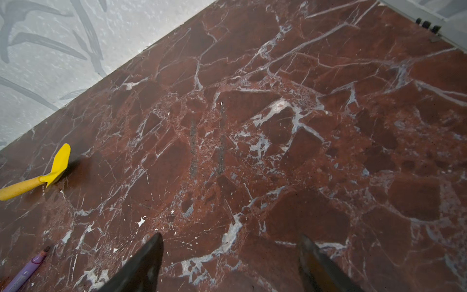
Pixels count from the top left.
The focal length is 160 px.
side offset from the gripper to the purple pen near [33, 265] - left: 30.7cm
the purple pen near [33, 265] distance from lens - 26.0cm
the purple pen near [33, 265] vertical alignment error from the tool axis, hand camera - down: 18.6cm
